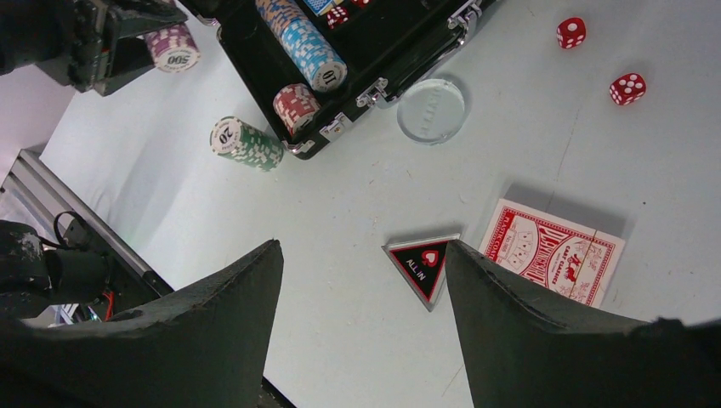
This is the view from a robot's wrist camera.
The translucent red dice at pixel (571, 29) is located 27.7 centimeters from the end effector's fingertips.
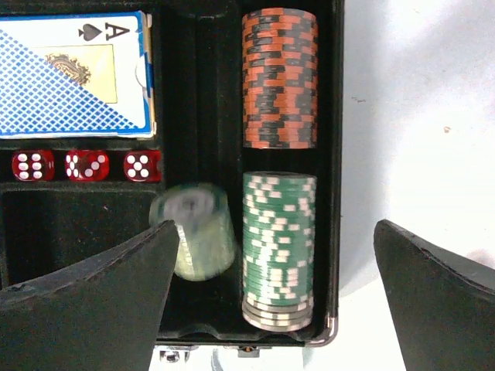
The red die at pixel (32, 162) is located 15.0 centimeters from the end effector's fingertips.
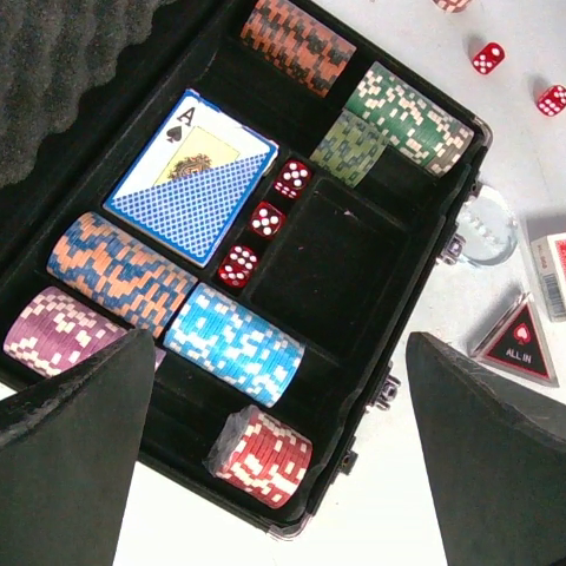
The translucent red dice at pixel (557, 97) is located 38.1 centimeters from the end effector's fingertips.
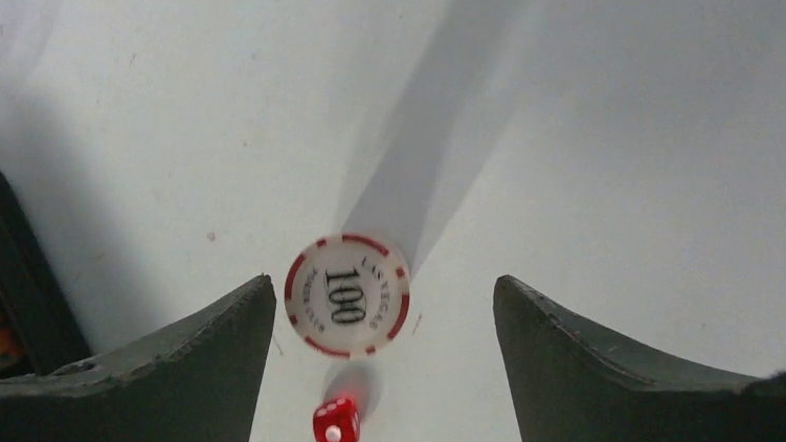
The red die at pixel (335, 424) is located 8.3 centimeters from the end effector's fingertips.
